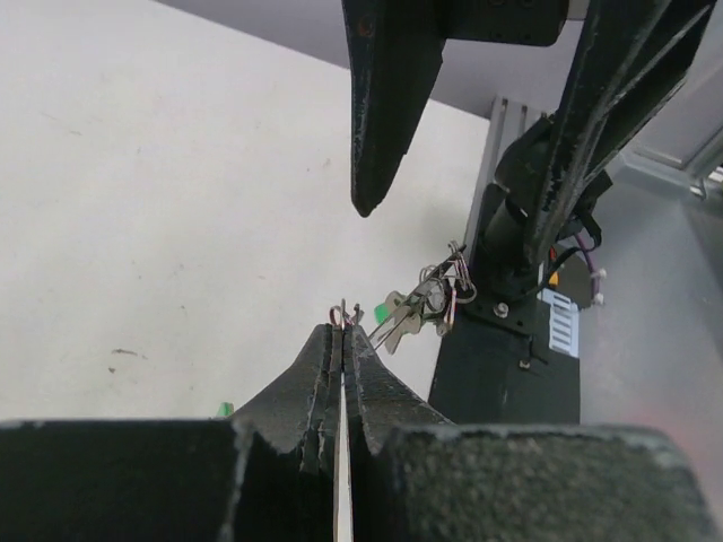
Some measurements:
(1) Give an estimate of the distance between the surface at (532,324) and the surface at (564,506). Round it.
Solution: Approximately 46 cm
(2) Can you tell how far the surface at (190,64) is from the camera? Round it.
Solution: Approximately 60 cm
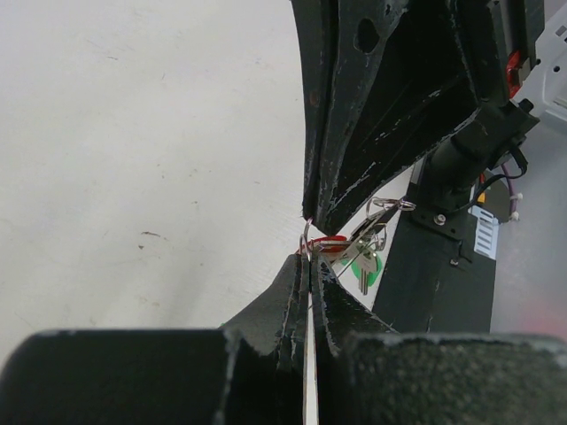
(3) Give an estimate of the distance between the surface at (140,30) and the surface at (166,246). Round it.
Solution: Approximately 33 cm
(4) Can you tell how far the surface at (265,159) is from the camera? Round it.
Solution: Approximately 45 cm
